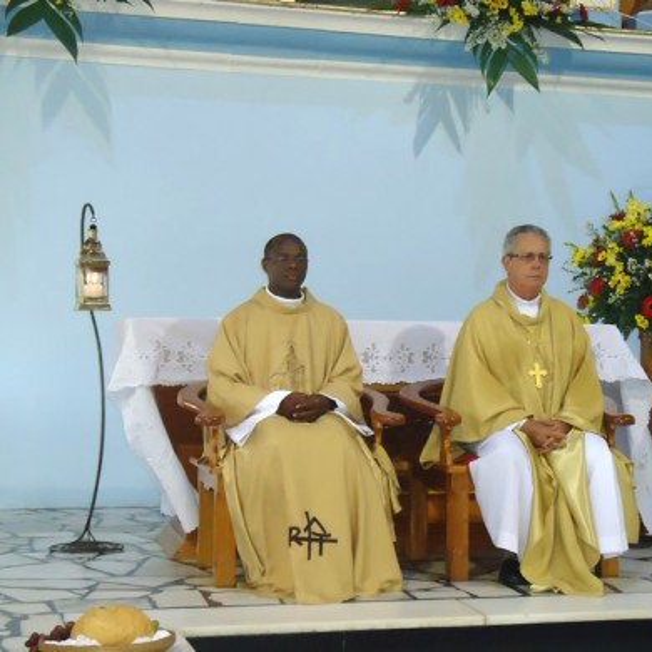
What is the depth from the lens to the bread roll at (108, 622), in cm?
486.3
